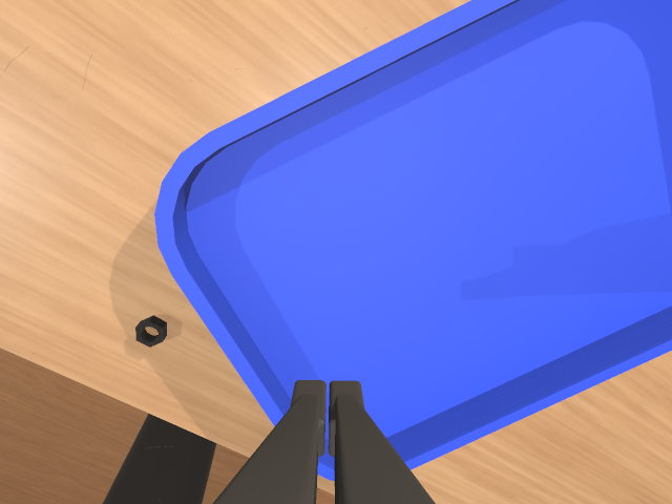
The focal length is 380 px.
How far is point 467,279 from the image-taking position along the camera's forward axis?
0.202m

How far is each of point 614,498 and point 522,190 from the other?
0.822 ft

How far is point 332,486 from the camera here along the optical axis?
24.0 centimetres

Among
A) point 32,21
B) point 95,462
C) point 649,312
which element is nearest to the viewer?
point 32,21

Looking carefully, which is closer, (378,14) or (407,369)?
(378,14)

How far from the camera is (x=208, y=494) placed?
4.201 ft

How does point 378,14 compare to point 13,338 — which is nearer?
point 378,14

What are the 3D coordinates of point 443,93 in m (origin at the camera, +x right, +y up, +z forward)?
(0.049, 0.072, 0.172)

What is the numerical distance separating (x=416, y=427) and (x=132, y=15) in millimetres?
251

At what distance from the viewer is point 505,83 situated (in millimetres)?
174

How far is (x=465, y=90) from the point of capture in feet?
0.566

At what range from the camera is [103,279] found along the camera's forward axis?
184mm

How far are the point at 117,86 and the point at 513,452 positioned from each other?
305mm

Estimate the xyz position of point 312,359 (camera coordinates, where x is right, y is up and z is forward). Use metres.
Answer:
(-0.013, -0.059, 0.207)

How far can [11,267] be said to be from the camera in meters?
0.177

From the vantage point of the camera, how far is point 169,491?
0.345 m

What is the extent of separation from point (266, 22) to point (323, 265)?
0.111 meters
